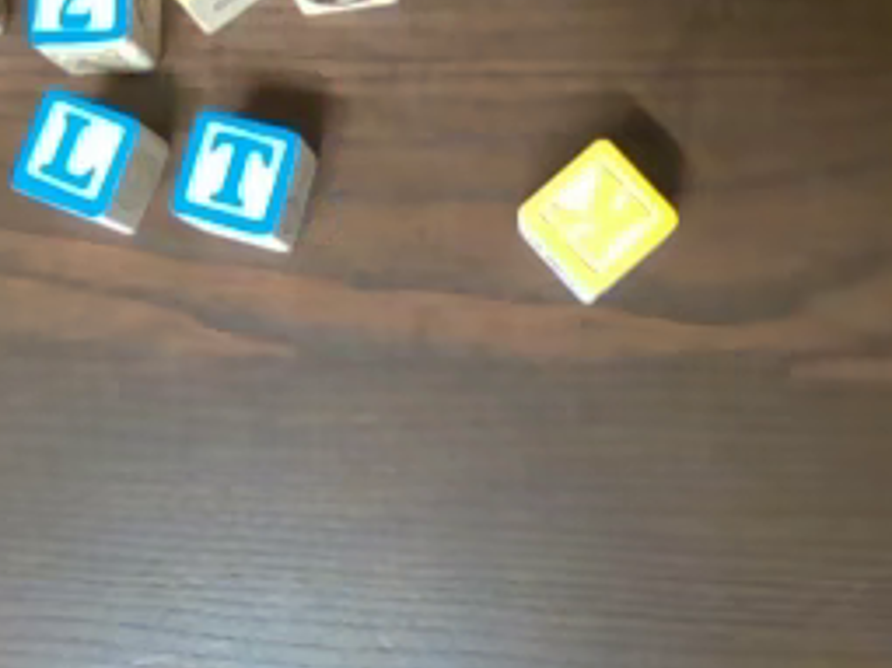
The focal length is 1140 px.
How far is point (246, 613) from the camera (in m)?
0.326
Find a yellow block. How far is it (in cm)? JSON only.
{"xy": [596, 215], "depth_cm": 29.1}
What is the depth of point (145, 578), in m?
0.332
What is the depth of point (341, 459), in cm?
32.6
